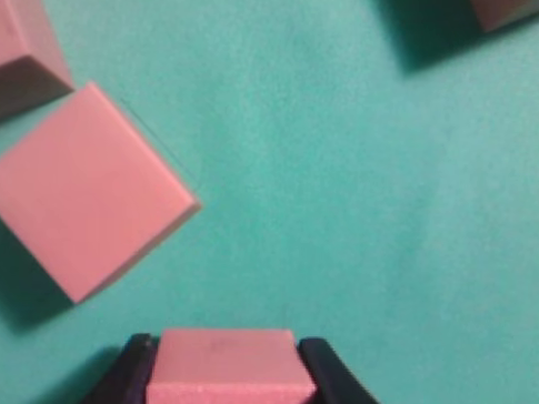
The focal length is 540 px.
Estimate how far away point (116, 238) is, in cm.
10.2
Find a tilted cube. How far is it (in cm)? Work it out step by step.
Pixel: (85, 191)
Opposite edges: (25, 247), (146, 143)
Apparent size = √((146 − 25)² + (247 − 143)²) = 160 px
Real size ≈ 3.0 cm
Distance = focal length × real size ÷ apparent size = 540 × 3.0 ÷ 160 = 10.1 cm
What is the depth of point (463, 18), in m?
0.131
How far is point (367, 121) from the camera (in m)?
0.132
